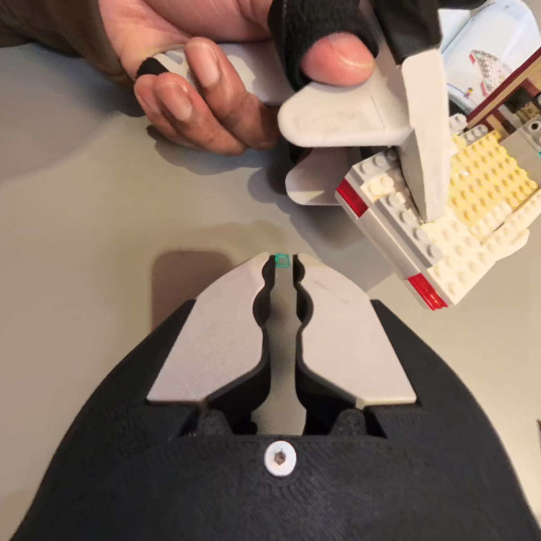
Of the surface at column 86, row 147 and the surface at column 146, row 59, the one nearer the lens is the surface at column 146, row 59.
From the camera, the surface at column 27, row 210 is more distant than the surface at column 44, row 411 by 23 mm.
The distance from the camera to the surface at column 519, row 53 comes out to 209 mm.
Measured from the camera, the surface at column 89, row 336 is 152 mm away.
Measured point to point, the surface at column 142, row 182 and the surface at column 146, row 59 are 65 mm apart.
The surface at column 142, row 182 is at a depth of 177 mm.
